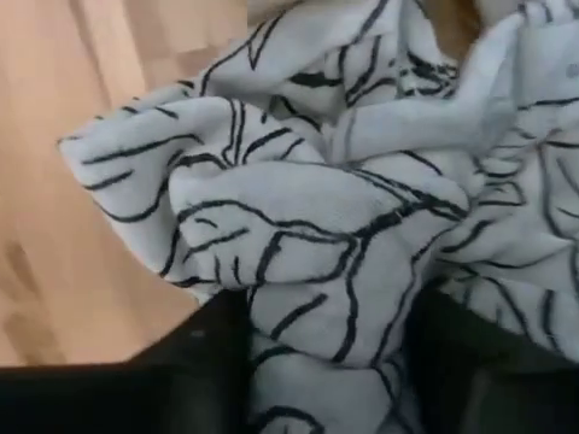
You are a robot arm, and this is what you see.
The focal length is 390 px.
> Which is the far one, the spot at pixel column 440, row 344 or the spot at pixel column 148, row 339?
The spot at pixel column 148, row 339.
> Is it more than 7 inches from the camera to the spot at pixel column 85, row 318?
Nope.
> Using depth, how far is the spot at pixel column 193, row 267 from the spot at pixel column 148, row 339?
Approximately 1.3 inches.
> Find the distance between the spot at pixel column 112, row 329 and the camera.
Approximately 4.1 inches.
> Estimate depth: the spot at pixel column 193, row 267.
Approximately 3.4 inches.
